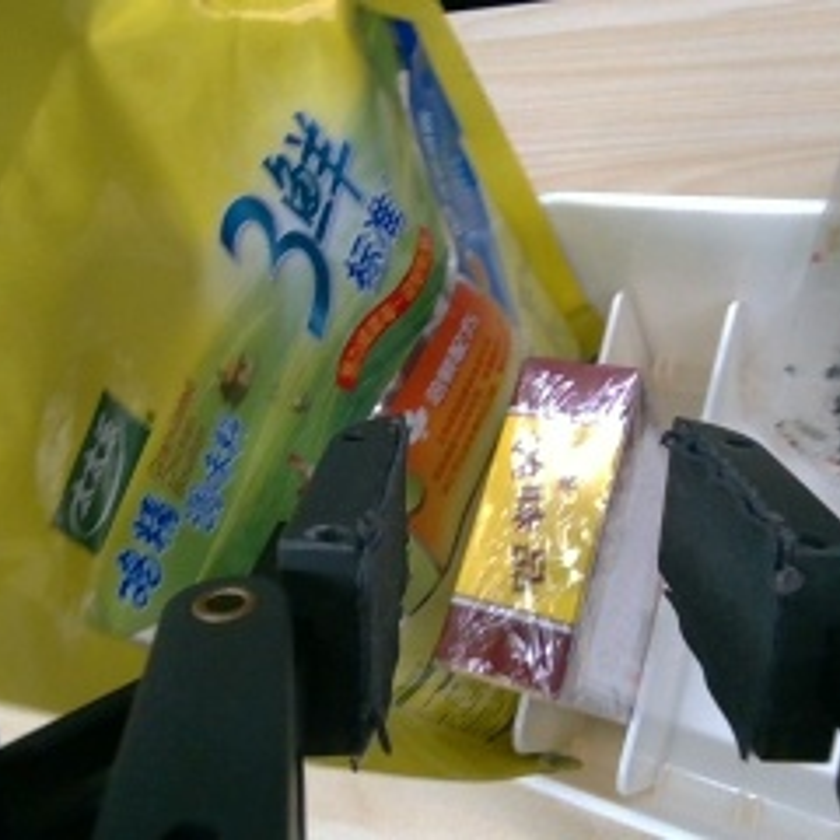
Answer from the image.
**Would the white bin at (698,264) be cut away before the middle if you cropped the photo bit by bit from its left side?
a) yes b) no**
b) no

**Scanning this image left to right, as in English, would you reach the white bin at (698,264) before or after the centre?
a) after b) before**
a) after

